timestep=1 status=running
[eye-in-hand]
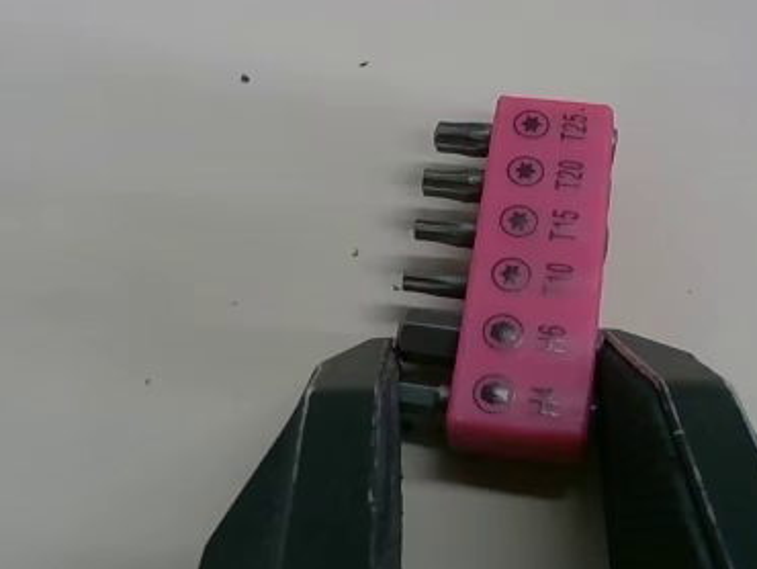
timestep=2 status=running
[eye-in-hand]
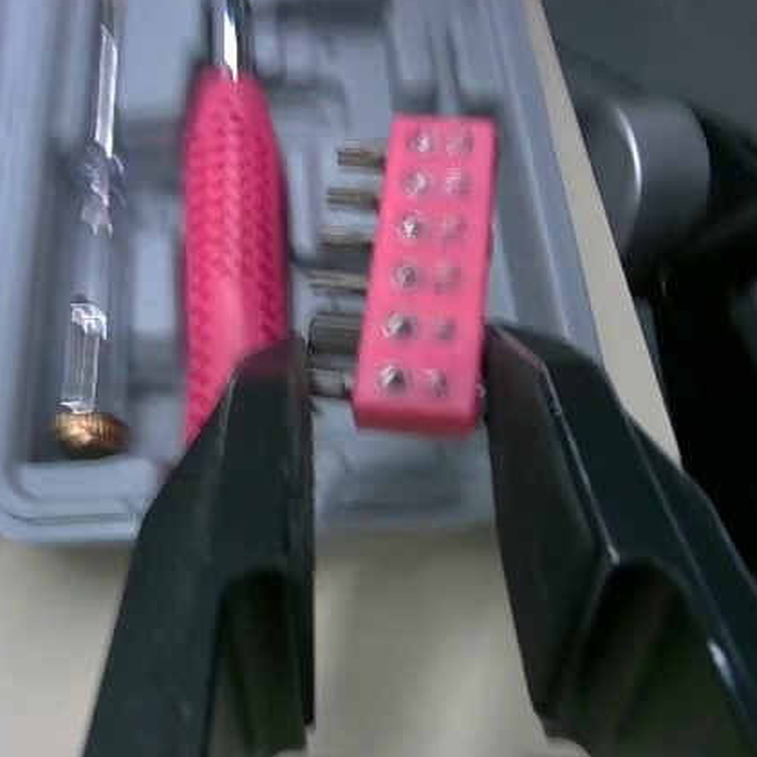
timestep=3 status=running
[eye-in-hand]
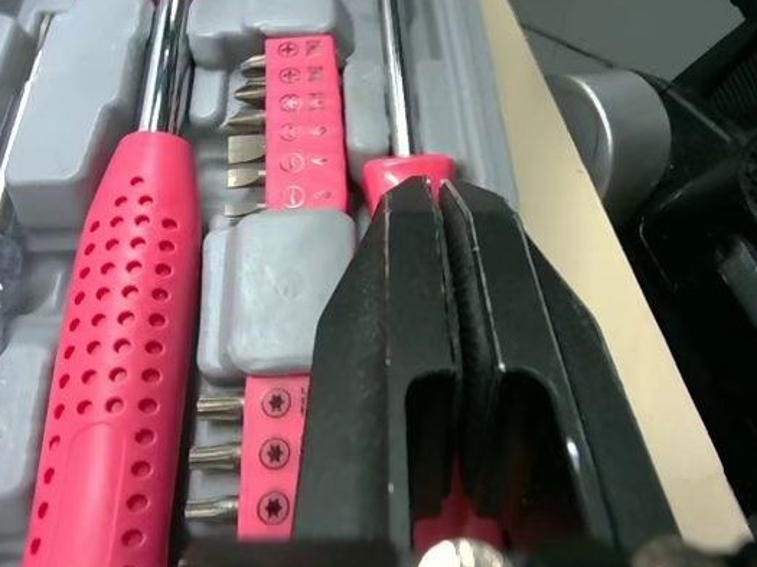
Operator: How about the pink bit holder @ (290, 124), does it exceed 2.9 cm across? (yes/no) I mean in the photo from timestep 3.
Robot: No.
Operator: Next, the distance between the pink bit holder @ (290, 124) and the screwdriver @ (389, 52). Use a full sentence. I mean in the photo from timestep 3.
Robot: distance from the pink bit holder @ (290, 124) to the screwdriver @ (389, 52) is roughly 3 cm
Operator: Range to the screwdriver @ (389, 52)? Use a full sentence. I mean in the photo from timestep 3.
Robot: Along the camera's viewing axis, the screwdriver @ (389, 52) is 13 cm out.
